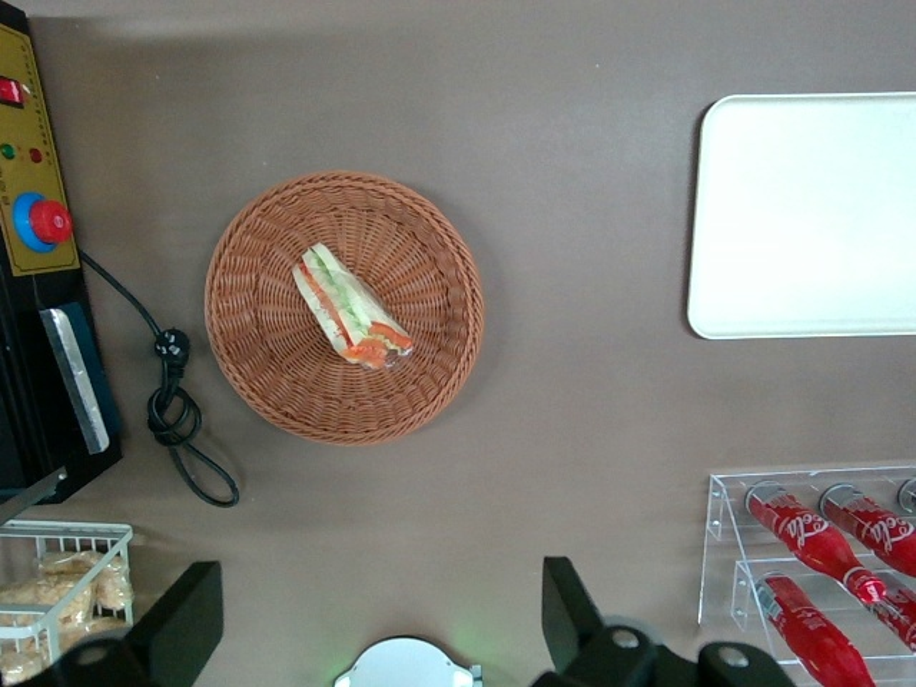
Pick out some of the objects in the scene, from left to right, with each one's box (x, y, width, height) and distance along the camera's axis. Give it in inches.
1. black machine: [0, 1, 120, 500], 21.4 in
2. white plastic basket: [0, 520, 133, 143], 27.0 in
3. bread in plastic bag: [0, 574, 94, 54], 23.9 in
4. bread in plastic bag: [39, 550, 94, 61], 25.1 in
5. black power cord: [79, 250, 161, 258], 23.4 in
6. brown wicker basket: [205, 172, 279, 273], 24.6 in
7. wrapped sandwich: [293, 243, 119, 126], 21.5 in
8. white tray: [688, 93, 228, 246], 24.5 in
9. clear plastic bin: [698, 465, 218, 222], 27.7 in
10. red soda bottle: [746, 481, 140, 123], 23.1 in
11. red soda bottle: [756, 572, 118, 115], 20.8 in
12. red soda bottle: [819, 484, 97, 91], 22.6 in

